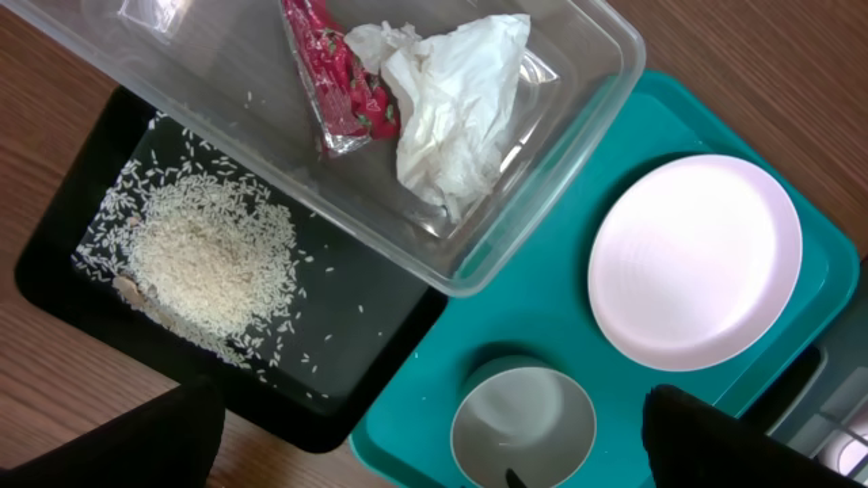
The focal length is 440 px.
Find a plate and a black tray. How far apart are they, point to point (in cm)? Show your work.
Plate: pixel (697, 244), depth: about 38.1 cm
Black tray: pixel (315, 424), depth: about 38.6 cm
Difference in the image plane: about 37.0 cm
Depth difference = 38.6 - 38.1 = 0.5 cm
Total distance = sqrt(difference in the image plane^2 + depth difference^2) = sqrt(37.0^2 + 0.5^2) = 37.0 cm
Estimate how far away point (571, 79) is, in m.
0.336
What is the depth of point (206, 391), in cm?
8.9
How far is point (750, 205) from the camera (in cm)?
37.4
